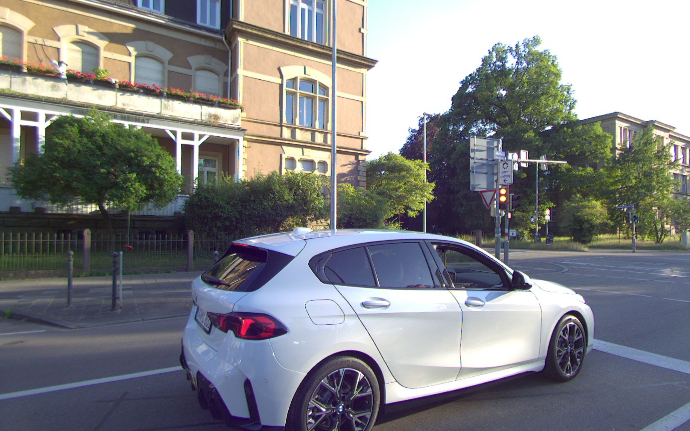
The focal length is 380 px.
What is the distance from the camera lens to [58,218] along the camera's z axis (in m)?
14.0

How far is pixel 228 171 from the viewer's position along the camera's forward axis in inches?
737

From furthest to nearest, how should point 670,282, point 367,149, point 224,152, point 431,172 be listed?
point 431,172
point 367,149
point 224,152
point 670,282

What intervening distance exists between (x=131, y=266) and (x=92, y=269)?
100cm

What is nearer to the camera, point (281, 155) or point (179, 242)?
point (179, 242)

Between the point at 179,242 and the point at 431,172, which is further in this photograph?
the point at 431,172

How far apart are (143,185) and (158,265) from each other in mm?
2510

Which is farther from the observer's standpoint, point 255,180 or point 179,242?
point 179,242

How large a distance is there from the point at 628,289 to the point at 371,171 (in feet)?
49.0

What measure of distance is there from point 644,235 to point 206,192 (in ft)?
154

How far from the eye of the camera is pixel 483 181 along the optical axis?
2121 cm

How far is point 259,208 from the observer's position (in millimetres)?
14647

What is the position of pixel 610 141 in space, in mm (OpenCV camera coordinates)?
(34905, -9383, 50179)

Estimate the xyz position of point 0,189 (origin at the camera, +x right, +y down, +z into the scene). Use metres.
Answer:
(-12.09, -0.86, 13.31)

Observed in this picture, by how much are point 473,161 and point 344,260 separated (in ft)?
65.2

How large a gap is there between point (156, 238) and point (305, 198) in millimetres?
6401

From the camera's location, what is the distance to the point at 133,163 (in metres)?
11.9

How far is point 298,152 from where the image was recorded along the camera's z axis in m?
19.8

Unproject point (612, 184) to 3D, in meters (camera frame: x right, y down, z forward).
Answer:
(30.24, -3.37, 43.02)

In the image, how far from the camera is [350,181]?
21.5 metres

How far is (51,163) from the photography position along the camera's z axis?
11243mm

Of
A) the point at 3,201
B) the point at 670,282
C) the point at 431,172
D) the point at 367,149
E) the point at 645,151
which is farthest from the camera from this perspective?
the point at 431,172

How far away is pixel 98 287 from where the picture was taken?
9239 millimetres
